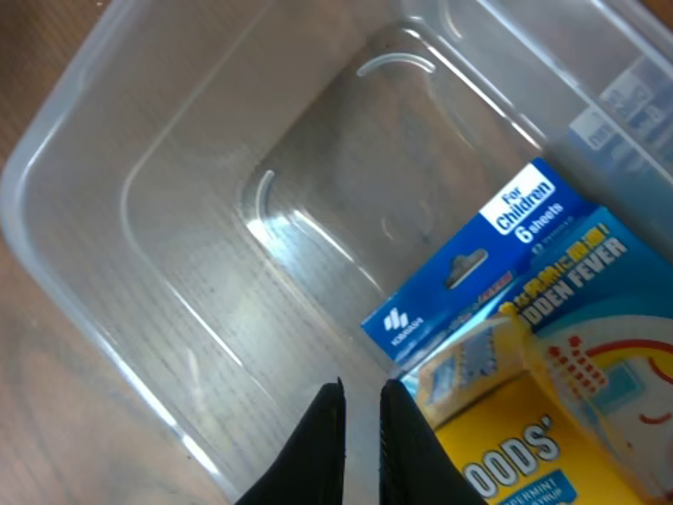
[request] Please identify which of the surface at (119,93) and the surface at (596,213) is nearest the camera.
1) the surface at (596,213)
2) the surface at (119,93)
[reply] 1
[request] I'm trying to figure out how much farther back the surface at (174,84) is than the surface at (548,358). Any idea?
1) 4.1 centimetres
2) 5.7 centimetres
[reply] 2
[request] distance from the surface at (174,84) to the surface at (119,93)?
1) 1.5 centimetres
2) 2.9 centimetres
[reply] 2
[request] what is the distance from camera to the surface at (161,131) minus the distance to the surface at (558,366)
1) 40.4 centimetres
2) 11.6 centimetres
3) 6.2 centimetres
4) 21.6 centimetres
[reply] 3
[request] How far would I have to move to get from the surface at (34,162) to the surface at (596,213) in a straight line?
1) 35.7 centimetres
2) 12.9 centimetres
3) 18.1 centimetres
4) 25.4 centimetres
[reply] 4
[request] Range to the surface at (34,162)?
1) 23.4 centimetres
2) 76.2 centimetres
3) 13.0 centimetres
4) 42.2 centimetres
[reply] 1
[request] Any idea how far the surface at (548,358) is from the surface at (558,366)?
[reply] 0.4 centimetres
